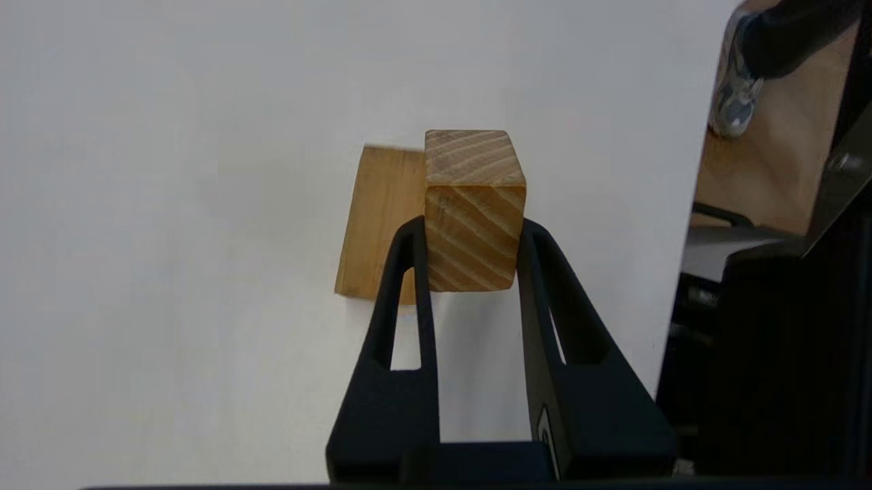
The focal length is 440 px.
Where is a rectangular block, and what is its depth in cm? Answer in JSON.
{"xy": [473, 181], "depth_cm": 11.2}
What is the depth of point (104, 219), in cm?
20.1
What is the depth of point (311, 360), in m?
0.19
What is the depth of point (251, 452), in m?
0.19
